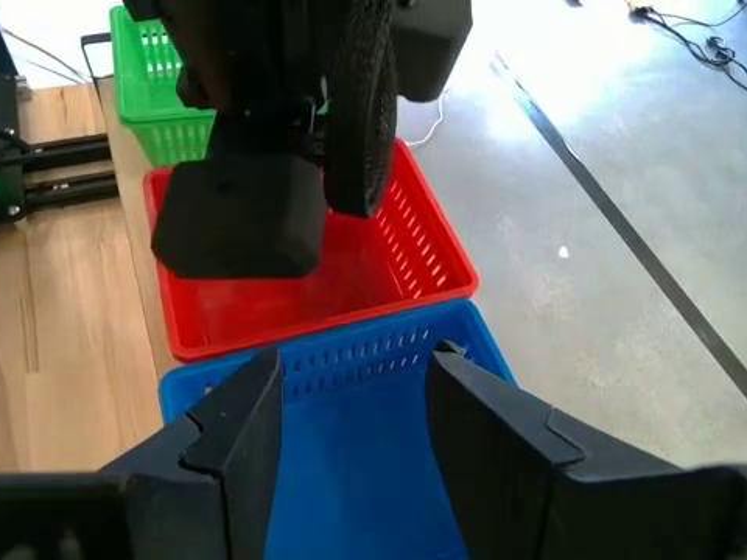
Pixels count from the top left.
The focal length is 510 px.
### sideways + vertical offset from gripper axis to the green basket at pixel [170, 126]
0.106 metres to the left / 0.034 metres up

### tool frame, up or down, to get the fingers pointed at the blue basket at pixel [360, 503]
Down

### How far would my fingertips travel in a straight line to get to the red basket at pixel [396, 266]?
Around 0.233 metres

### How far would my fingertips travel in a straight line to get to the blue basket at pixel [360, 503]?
Around 0.176 metres

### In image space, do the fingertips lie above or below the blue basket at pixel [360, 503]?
Above

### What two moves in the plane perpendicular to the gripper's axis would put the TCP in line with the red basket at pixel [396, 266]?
0.044 metres to the right / 0.054 metres down

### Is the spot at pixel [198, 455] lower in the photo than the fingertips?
Yes

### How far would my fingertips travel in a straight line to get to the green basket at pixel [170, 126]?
Around 0.278 metres

